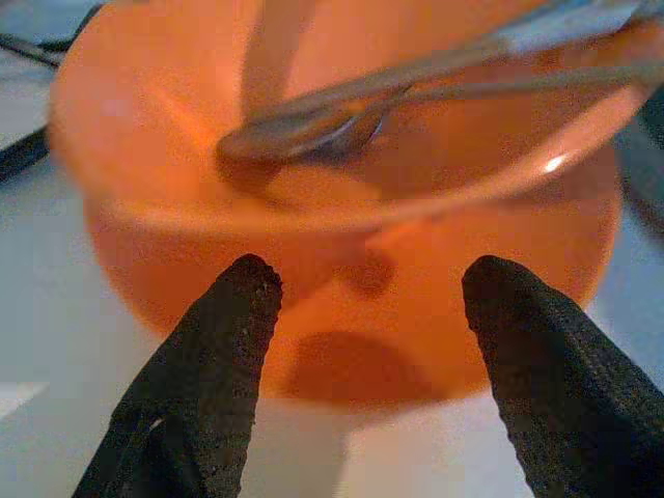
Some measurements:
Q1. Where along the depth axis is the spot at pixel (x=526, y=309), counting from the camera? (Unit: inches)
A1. 3.0 in

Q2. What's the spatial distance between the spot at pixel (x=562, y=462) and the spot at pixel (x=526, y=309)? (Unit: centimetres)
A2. 2.5 cm

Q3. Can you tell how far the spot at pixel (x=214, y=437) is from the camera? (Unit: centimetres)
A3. 6.4 cm

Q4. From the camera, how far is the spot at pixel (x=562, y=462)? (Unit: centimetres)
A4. 6.5 cm

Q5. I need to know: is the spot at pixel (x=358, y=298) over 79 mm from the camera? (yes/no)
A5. Yes

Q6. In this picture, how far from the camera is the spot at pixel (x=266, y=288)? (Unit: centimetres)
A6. 9.2 cm

